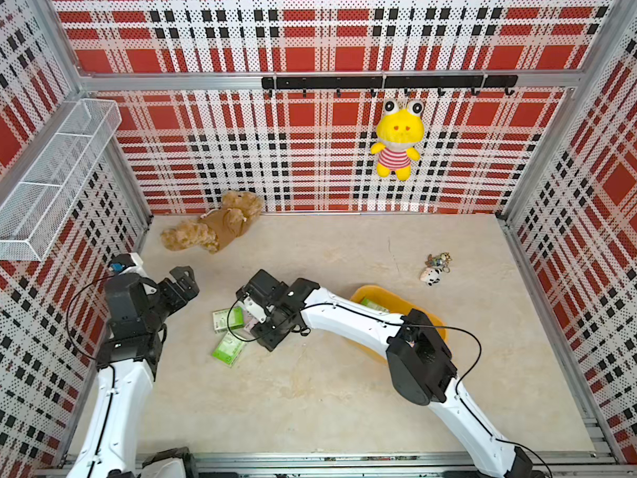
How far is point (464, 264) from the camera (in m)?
1.104
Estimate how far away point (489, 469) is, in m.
0.644
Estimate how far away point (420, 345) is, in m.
0.627
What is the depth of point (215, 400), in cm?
86.9
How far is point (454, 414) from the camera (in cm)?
60.7
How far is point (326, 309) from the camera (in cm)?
65.8
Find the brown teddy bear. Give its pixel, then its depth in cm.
(238, 210), 106.9 cm
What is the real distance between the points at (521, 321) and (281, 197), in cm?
78.0
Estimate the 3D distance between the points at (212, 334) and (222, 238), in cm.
27.1
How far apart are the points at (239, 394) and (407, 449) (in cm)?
38.3
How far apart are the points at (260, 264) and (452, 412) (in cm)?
67.5
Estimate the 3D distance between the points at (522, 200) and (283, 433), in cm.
96.6
